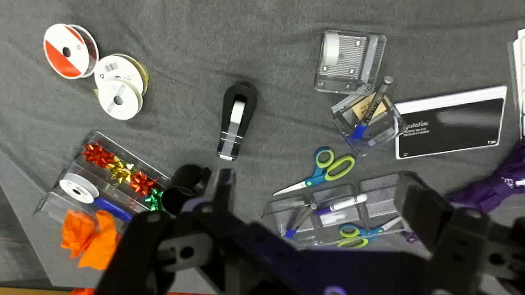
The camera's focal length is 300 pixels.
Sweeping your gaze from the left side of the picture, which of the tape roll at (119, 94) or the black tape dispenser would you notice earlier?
the tape roll
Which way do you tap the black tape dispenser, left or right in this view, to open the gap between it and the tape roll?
right
